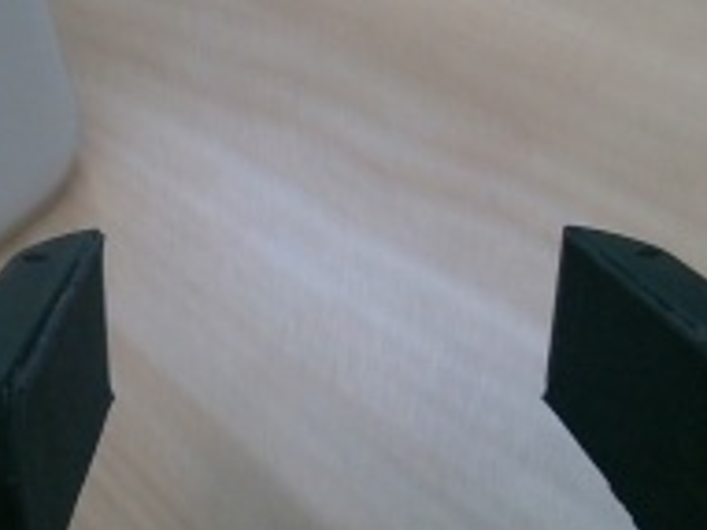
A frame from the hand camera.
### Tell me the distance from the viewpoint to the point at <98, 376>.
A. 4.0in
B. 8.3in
A

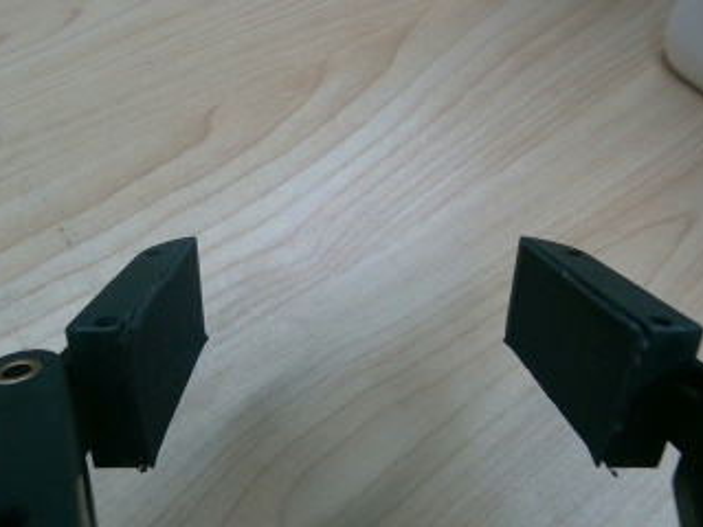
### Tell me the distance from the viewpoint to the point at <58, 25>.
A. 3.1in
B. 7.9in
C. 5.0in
B

